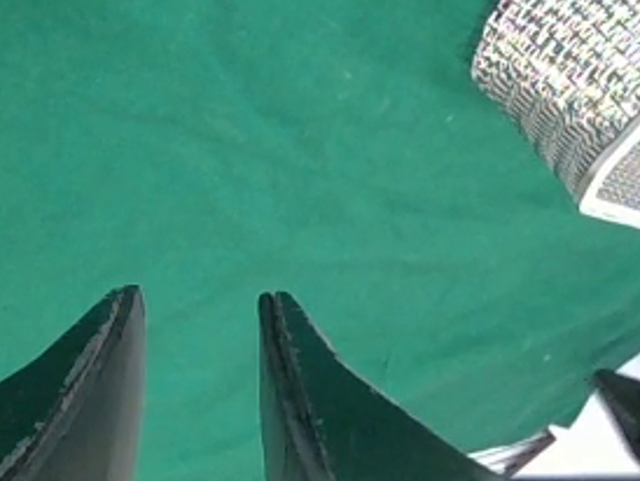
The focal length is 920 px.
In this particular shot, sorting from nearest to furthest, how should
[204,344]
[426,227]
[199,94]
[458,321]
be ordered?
[199,94] < [204,344] < [426,227] < [458,321]

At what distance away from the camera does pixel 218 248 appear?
1.109ft

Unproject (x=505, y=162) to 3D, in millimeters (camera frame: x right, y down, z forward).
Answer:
(83, -36, 422)

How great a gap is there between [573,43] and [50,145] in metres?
0.164

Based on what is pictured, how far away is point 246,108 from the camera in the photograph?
0.280 meters

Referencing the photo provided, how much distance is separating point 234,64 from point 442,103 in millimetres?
111

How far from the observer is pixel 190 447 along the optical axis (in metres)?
0.482

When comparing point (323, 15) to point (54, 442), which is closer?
point (54, 442)

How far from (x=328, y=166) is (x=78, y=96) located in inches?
4.78

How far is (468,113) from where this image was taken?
366 millimetres

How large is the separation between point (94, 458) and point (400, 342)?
17.47 inches

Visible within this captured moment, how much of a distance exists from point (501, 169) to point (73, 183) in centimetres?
22.3

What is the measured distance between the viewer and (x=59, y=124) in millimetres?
239

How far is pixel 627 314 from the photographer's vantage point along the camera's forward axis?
0.818m

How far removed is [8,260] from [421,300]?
276mm

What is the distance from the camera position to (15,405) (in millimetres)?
93

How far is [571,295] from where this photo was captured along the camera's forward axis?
0.662m

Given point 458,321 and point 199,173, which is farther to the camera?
point 458,321

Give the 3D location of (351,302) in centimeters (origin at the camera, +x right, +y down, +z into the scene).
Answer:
(1.4, 2.9, 44.8)

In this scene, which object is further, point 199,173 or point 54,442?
point 199,173

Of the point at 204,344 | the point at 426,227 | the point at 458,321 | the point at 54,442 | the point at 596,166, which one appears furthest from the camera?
the point at 458,321

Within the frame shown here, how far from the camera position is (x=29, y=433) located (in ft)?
0.279

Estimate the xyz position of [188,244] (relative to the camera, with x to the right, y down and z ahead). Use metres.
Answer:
(-0.047, 0.001, 0.323)
